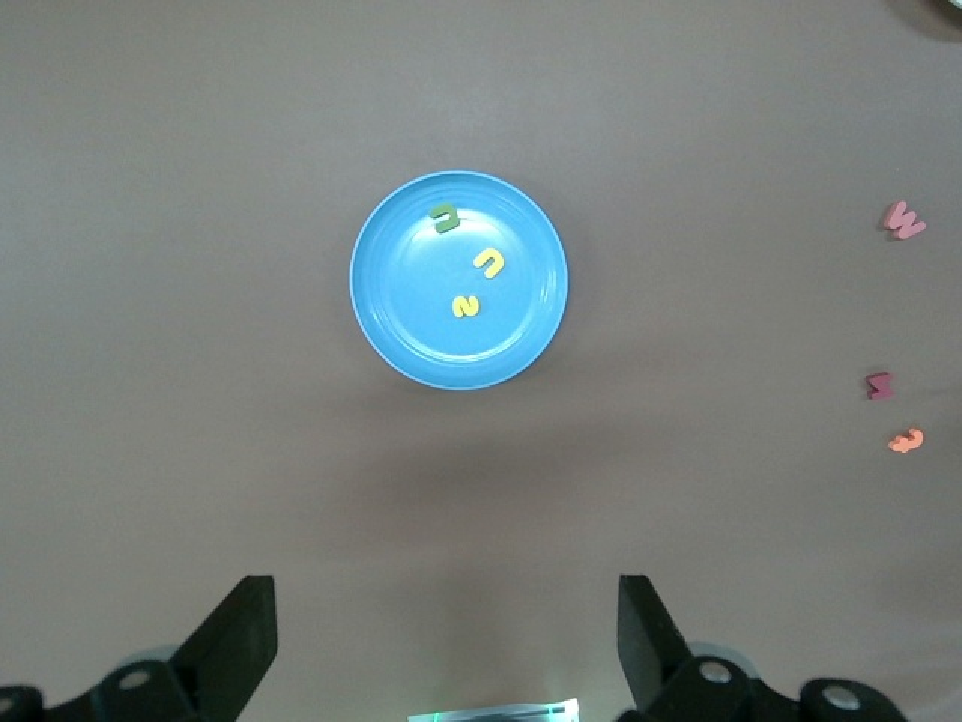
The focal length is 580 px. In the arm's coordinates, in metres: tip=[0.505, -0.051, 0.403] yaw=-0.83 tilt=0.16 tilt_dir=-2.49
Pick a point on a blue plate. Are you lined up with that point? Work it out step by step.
Blue plate: at (456, 316)
Spot straight below the gripper: (480, 328)
Offset right in the image ≈ -0.022 m
Offset up in the image ≈ 0.011 m
Image right, in the arm's axes = (cos(yaw), sin(yaw)) = (cos(-0.83), sin(-0.83)) = (0.675, -0.738)
Image up, in the arm's axes = (-sin(yaw), cos(yaw)) = (0.738, 0.675)
Move = offset right × image right + offset up × image up = -0.022 × (0.675, -0.738) + 0.011 × (0.738, 0.675) = (-0.007, 0.024) m
Target = tip + move = (0.505, -0.051) + (-0.007, 0.024) = (0.498, -0.027) m
Length of the move = √((-0.007)² + 0.024²) = 0.025 m
Lined up (within 0.02 m)? 0.025 ≥ 0.02, so no
